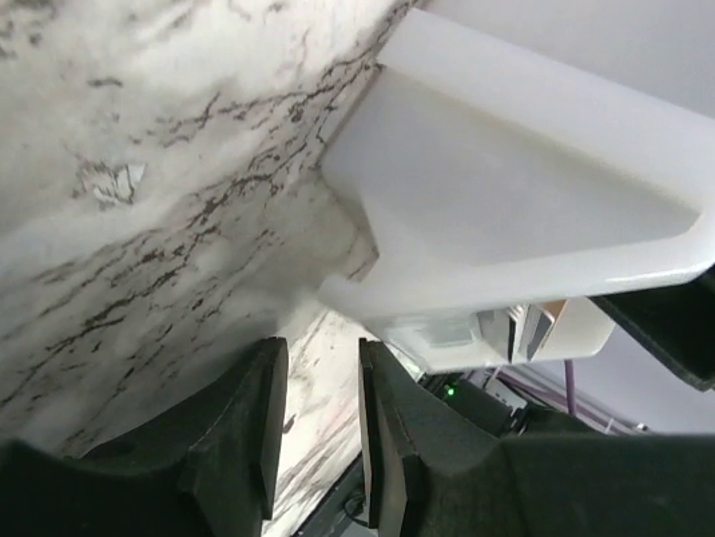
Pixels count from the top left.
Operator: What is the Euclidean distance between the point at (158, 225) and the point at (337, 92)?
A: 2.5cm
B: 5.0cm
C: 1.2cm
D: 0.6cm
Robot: B
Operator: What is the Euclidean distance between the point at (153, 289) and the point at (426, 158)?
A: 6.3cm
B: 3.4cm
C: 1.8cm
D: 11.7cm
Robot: A
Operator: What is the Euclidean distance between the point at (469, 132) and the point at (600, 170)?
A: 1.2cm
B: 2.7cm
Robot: B
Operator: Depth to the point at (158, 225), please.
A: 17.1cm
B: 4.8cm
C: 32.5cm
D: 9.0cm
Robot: D
